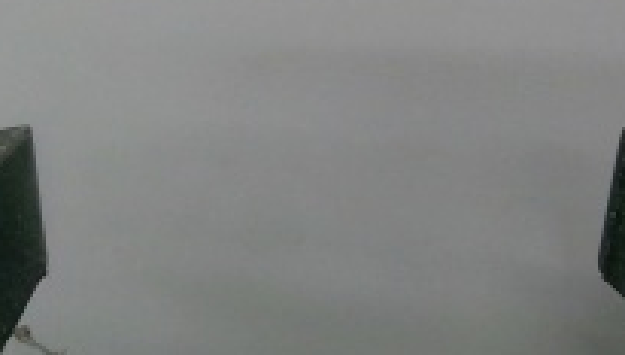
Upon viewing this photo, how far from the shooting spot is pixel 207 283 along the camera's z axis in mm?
126

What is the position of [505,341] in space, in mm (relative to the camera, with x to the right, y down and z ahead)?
(32, 28, 117)

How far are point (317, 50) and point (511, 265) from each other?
0.064m

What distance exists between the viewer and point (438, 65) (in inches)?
5.80

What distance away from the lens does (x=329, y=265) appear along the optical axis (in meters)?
0.126

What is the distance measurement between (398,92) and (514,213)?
0.117 ft

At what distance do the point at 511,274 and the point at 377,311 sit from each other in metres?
0.025

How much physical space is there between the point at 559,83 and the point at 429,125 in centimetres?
3.0

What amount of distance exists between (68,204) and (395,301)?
0.231 feet

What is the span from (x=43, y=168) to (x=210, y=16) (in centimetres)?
5.5

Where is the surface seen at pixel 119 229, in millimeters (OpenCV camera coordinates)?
(-39, 10, 134)

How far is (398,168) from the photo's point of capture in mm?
135

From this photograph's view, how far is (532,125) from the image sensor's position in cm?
13.8

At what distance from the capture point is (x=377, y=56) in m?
0.150

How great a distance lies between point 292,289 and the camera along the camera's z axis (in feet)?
0.408

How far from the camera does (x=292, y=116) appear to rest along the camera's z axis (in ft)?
0.472

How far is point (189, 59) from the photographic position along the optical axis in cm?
15.5

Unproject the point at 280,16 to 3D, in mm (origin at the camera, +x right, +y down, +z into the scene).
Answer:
(-8, -40, 159)

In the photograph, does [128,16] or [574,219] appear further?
[128,16]

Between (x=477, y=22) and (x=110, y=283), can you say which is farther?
(x=477, y=22)
